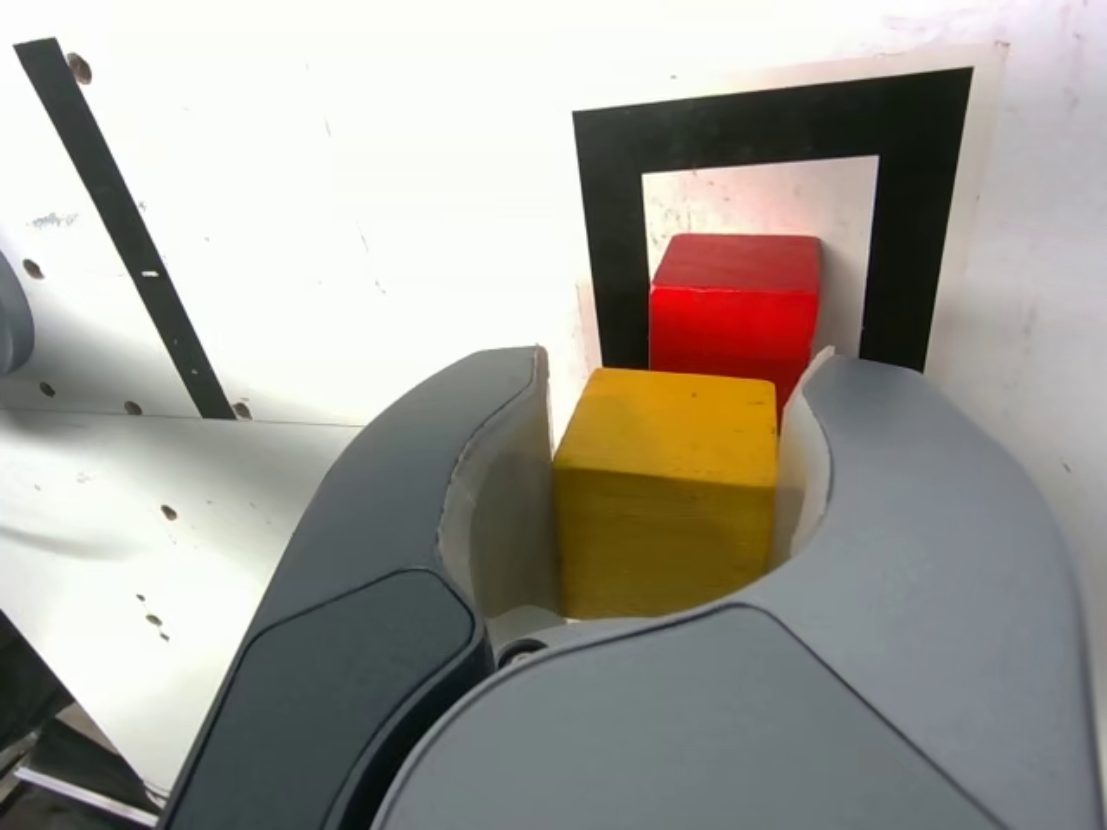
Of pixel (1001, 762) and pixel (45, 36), pixel (1001, 762) is higher.
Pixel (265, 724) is 16.9 centimetres above the table.
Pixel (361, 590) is 15.3 centimetres above the table.
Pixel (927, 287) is 0.0 centimetres above the table.
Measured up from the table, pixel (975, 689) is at 15.5 centimetres.
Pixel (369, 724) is 16.7 centimetres above the table.
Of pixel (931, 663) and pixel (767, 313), pixel (931, 663) is higher.
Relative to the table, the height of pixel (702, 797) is 16.9 centimetres.
